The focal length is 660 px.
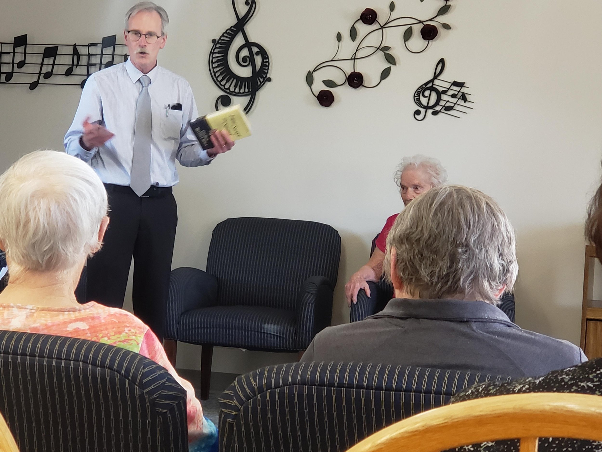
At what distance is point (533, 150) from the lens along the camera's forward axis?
11.0ft

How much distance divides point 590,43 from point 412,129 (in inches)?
37.7

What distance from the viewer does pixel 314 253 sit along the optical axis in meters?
3.50

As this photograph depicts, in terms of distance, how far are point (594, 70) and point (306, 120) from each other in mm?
1482

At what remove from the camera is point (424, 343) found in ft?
3.77

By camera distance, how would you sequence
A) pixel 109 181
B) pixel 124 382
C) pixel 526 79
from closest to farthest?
pixel 124 382
pixel 109 181
pixel 526 79

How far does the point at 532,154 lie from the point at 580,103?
0.34 meters

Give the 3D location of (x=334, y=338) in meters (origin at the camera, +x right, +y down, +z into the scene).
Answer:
(0.06, 0.21, 1.22)

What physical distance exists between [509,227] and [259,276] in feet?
7.50

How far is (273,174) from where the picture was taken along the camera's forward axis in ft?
12.1

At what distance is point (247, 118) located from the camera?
372 centimetres

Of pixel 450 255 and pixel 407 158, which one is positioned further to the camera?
pixel 407 158

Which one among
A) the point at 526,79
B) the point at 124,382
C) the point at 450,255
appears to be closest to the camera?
the point at 124,382

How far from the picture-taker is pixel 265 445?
3.10 ft

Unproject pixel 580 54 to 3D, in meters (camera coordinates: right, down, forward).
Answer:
(1.39, -0.85, 3.28)

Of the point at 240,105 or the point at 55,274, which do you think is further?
the point at 240,105

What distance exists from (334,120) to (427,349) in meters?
2.59

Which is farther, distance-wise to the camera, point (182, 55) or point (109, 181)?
point (182, 55)

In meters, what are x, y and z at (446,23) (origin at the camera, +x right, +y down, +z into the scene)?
(0.75, -1.05, 3.42)

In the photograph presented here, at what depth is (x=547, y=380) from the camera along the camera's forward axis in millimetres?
590

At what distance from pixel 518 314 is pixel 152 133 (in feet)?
6.70

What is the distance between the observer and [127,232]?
9.11 ft

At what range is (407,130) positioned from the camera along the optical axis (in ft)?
11.6
